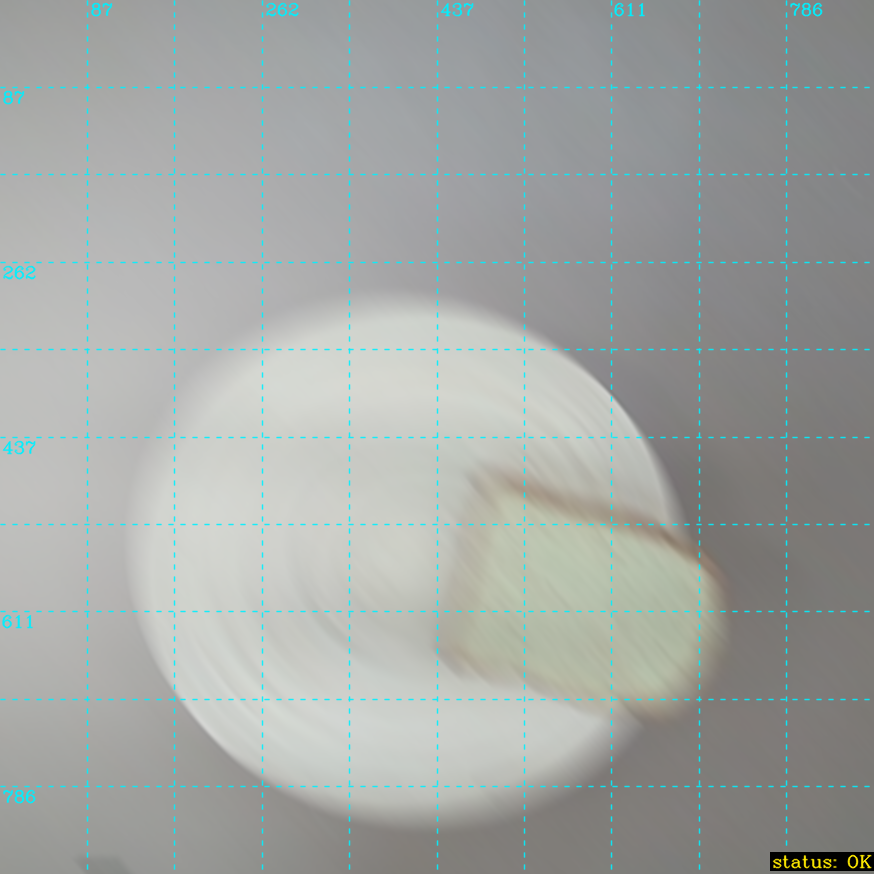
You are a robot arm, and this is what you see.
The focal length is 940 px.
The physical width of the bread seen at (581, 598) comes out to 14.0 cm.
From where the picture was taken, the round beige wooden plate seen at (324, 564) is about 54.3 cm away.
